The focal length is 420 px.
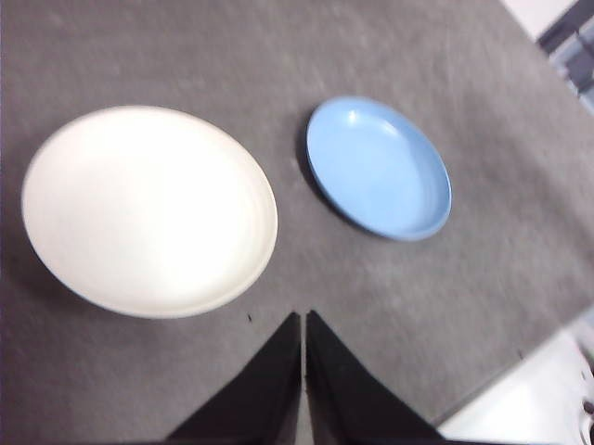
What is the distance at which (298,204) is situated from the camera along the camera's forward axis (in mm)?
448

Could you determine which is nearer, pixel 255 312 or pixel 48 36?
pixel 255 312

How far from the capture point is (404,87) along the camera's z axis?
642 mm

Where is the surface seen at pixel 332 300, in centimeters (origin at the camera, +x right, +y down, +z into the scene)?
(2.8, 7.6, 40.9)

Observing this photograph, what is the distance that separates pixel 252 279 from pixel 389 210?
0.683 ft

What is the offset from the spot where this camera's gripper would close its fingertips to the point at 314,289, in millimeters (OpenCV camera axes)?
(9, 35, 283)

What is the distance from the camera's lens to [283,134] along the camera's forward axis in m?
0.487

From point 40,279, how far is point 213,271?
0.416 feet

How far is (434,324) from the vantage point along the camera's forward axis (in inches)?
17.65

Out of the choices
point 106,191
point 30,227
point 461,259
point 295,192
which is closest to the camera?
point 30,227

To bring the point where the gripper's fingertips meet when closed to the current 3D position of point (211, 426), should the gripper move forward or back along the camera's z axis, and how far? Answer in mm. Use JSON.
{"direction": "back", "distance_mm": 53}

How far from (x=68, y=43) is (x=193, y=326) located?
31.1 centimetres

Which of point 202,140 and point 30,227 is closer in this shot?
point 30,227

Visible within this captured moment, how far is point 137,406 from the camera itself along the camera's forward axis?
29.8 centimetres

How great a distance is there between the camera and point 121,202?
1.187ft

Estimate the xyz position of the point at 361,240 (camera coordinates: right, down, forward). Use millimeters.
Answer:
(63, 19, 461)

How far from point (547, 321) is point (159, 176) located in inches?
19.11

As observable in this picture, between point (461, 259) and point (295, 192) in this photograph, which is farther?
point (461, 259)

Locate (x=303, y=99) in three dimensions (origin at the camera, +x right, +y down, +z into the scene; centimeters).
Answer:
(-0.1, -15.6, 53.0)

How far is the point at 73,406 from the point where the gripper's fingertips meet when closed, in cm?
24.0

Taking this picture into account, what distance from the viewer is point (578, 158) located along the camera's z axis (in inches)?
30.62

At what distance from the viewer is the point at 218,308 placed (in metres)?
0.358

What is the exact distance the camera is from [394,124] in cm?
56.4

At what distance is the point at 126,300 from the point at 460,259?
0.379m

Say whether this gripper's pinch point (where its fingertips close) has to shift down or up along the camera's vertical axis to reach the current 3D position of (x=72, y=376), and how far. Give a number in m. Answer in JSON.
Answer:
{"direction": "down", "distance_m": 0.076}

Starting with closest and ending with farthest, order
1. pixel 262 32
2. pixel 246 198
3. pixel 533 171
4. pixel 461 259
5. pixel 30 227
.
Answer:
pixel 30 227 < pixel 246 198 < pixel 461 259 < pixel 262 32 < pixel 533 171

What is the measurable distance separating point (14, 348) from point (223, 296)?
14.4 cm
